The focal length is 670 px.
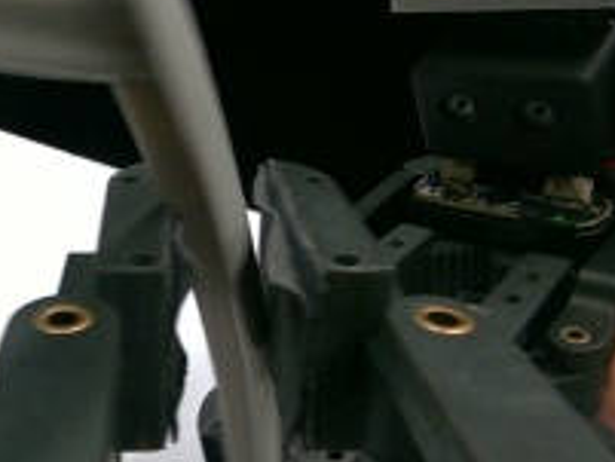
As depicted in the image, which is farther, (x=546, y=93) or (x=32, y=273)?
(x=32, y=273)

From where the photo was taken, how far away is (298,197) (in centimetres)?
10.2

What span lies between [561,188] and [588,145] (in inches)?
0.50

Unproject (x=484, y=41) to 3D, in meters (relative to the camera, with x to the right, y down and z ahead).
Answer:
(0.046, -0.051, 0.193)

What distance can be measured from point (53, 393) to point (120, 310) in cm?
1.9

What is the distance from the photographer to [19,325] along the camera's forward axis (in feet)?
0.226

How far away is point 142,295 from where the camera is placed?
0.078 metres

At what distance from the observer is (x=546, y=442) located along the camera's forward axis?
60mm

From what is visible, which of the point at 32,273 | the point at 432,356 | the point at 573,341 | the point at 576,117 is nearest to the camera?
the point at 432,356

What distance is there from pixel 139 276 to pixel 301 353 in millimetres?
22

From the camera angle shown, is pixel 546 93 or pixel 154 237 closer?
pixel 154 237

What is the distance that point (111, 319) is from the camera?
0.238ft

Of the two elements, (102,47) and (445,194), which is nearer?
(102,47)

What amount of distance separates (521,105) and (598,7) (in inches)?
1.12

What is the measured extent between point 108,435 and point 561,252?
0.478ft

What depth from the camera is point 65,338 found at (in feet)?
0.224

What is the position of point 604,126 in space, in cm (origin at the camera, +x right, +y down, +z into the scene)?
(7.2, -2.6, 18.5)

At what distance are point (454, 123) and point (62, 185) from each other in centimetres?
35.5

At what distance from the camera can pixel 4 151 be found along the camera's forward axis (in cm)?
50.3

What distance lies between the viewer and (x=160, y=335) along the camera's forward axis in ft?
0.262

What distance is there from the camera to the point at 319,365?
0.081m

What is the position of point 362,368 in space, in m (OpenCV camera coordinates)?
(0.006, 0.017, 0.084)

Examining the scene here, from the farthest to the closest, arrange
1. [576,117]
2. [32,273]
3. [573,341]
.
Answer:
1. [32,273]
2. [576,117]
3. [573,341]
